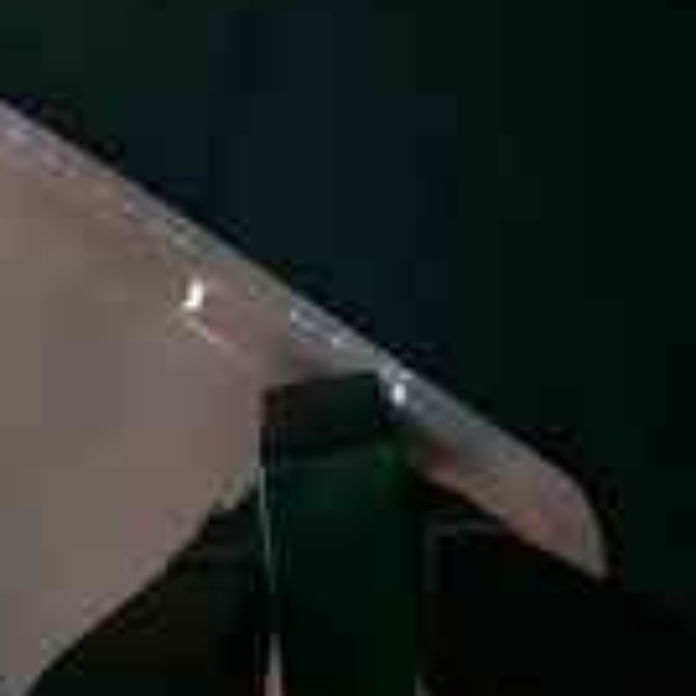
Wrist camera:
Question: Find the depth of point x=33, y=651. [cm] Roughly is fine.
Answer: 15 cm

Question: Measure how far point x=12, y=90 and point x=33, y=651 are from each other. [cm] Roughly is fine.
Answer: 8 cm

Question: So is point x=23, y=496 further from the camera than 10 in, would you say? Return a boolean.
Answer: False

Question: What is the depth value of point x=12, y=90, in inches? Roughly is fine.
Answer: 6 in

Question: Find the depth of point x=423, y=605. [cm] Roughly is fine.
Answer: 13 cm

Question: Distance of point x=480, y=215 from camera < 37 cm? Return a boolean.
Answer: True

